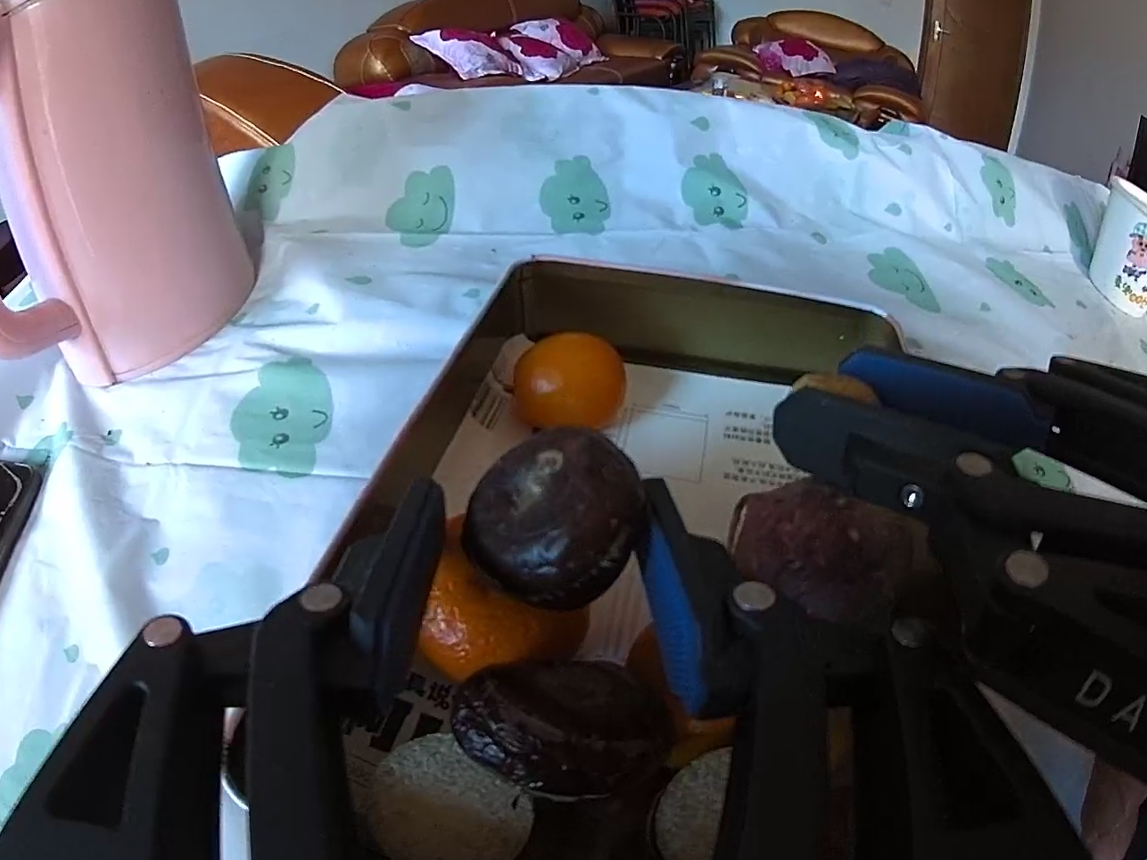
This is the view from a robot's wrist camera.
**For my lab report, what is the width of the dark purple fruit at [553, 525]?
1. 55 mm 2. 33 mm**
2. 33 mm

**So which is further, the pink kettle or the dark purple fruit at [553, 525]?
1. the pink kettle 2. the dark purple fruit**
1. the pink kettle

